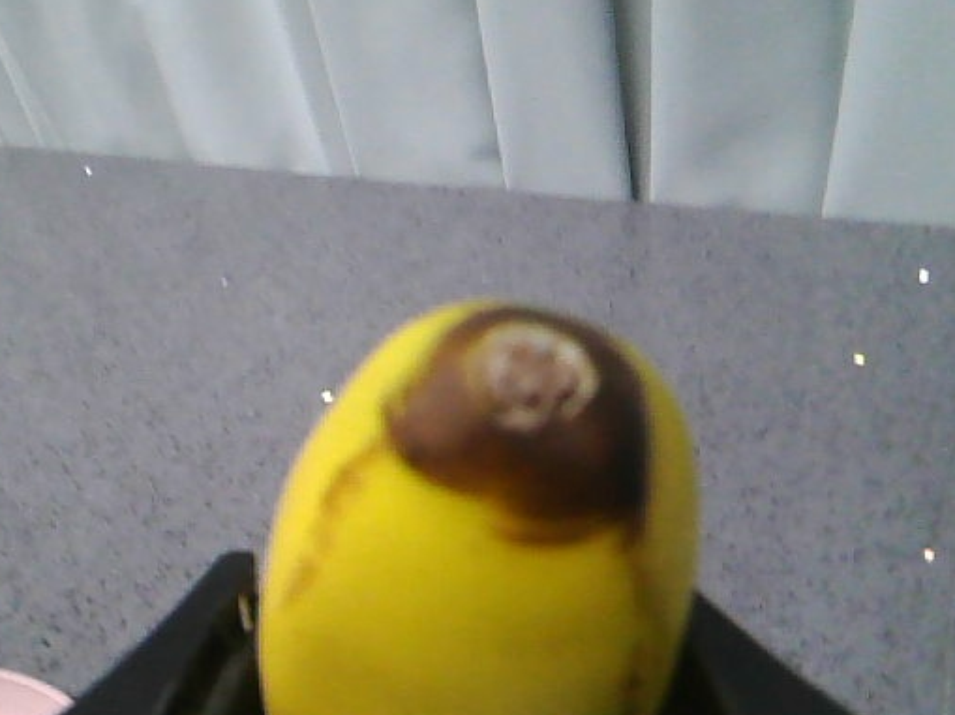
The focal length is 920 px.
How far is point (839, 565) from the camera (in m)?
0.342
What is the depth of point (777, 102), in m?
0.502
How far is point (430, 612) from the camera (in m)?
0.067
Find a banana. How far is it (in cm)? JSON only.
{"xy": [483, 550], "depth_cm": 6.6}
